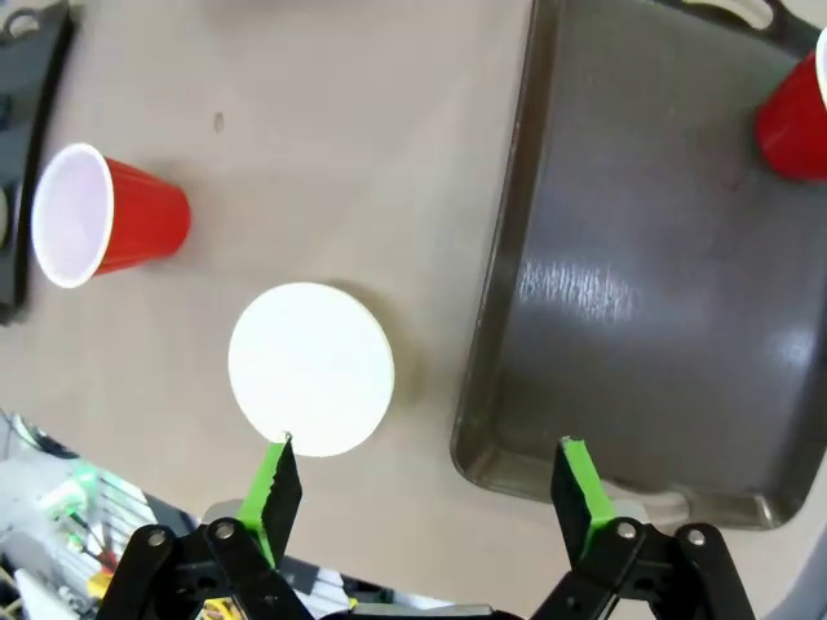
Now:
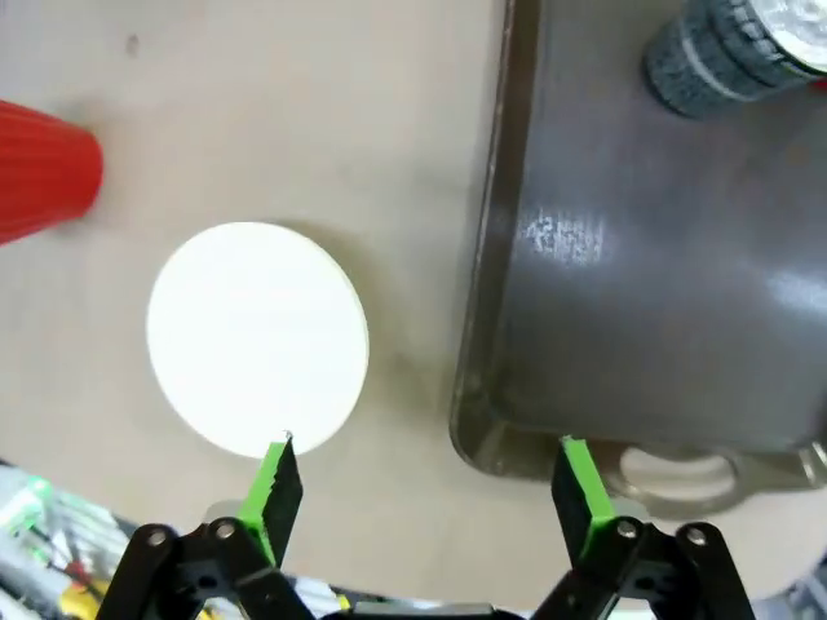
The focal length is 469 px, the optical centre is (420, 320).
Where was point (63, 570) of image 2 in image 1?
[96, 556]
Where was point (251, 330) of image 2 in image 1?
[307, 360]
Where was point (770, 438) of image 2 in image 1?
[728, 480]
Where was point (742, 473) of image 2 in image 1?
[696, 510]
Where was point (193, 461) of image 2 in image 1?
[244, 461]
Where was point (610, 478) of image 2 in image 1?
hidden
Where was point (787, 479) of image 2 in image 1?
[738, 518]
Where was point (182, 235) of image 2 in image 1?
[255, 281]
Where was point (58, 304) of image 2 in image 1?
[141, 323]
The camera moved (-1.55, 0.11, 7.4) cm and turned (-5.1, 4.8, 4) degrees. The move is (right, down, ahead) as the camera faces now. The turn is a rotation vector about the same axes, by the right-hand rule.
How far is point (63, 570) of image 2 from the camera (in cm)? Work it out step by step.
Match in image 1: (96, 556)
Lens distortion: too large to triangulate
Depth by eye ≈ 47.8 cm
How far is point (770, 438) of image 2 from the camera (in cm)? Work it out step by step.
Match in image 1: (728, 480)
Lens distortion: too large to triangulate
Depth by eye ≈ 23.9 cm
